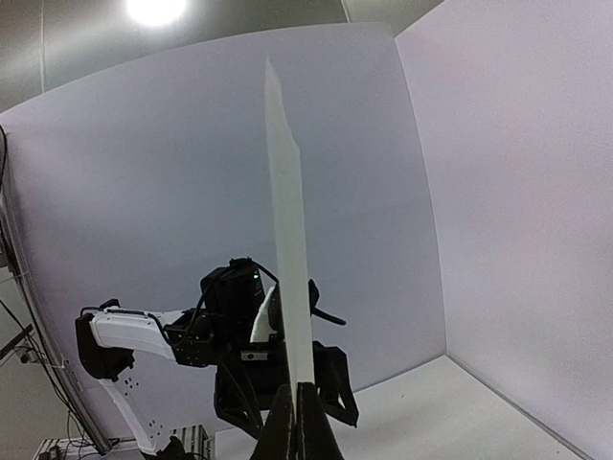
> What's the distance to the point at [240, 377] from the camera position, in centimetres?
about 29 cm
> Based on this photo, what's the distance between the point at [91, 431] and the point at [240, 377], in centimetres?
about 77 cm
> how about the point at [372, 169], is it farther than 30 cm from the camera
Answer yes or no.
yes
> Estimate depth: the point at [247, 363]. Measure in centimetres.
about 31 cm
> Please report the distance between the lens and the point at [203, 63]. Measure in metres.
about 0.66 m
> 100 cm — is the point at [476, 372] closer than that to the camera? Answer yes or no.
yes
